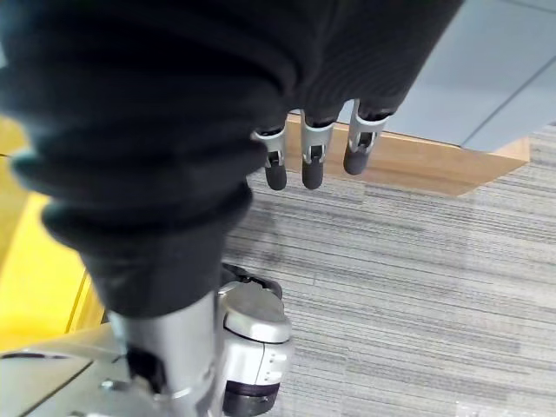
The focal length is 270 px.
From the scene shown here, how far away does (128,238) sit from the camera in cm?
6.3

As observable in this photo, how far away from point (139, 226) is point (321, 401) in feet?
1.968

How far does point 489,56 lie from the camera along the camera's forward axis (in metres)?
0.283

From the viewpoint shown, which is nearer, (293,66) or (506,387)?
(293,66)

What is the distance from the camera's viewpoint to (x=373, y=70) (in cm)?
7.8

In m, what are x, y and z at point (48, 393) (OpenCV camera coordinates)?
(-0.095, 0.075, 0.119)

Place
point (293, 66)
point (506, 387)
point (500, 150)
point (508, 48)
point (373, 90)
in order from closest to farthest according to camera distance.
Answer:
point (293, 66)
point (373, 90)
point (508, 48)
point (500, 150)
point (506, 387)

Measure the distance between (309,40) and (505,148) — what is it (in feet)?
1.749

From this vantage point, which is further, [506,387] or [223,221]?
[506,387]

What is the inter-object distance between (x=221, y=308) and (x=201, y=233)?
0.856ft

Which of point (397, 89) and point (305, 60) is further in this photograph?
point (397, 89)

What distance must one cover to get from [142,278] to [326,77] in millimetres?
74

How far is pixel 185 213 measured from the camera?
65mm

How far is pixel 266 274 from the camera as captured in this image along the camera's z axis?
1.899 feet

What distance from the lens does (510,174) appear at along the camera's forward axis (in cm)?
61.1

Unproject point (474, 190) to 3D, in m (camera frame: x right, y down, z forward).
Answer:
(0.462, -0.069, 0.608)

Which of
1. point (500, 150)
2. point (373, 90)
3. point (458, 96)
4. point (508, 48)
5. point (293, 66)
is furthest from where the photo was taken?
point (500, 150)

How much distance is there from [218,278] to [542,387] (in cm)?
78.7

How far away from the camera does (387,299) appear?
567 mm

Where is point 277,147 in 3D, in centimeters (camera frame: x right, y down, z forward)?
(0.7, -4.3, 15.9)

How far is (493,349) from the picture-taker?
54.6 cm

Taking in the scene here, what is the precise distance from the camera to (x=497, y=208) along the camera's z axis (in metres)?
0.600

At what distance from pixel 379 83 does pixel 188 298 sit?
85 millimetres
